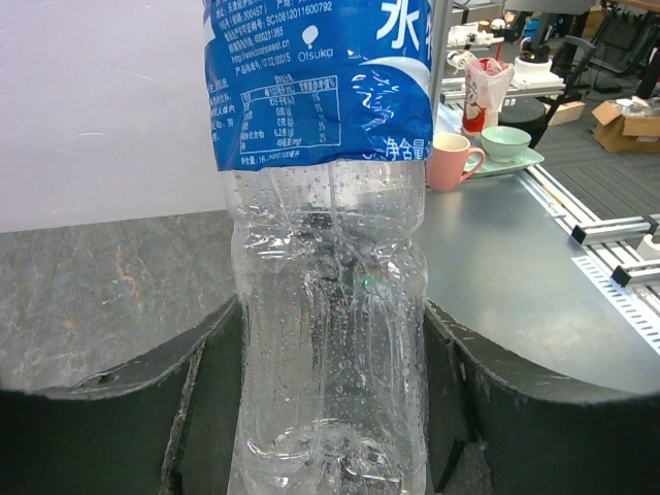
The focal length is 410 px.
Operator: What is the distance between the camera and point column 164, row 424?
Robot: 0.068 m.
Operator: Point column 484, row 68 vs point column 291, row 157: is the first one nearer the camera? (yes/no)
Robot: No.
Operator: whats closer to the camera point column 554, row 241 or point column 250, row 325
Robot: Point column 250, row 325.
Operator: I'd like the distance from the camera to point column 51, row 355.
Robot: 0.570 m.
